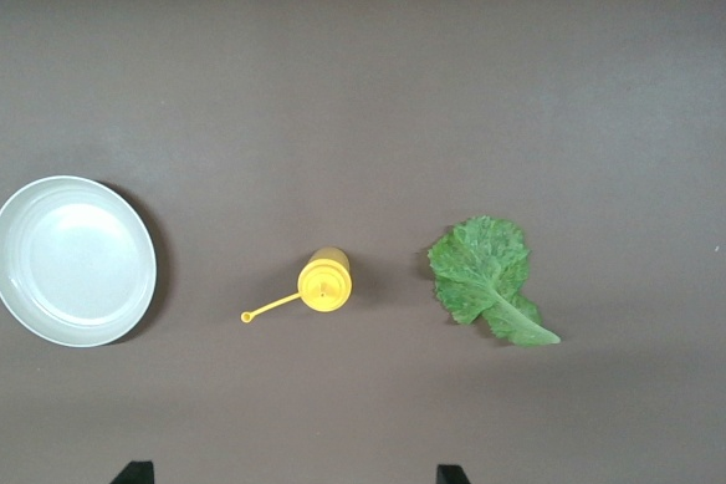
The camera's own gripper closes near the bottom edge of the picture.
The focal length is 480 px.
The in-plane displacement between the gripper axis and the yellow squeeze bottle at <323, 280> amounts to 0.007m to the right and 0.048m up.
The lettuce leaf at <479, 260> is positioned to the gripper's right.
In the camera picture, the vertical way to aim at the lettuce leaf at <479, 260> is up.
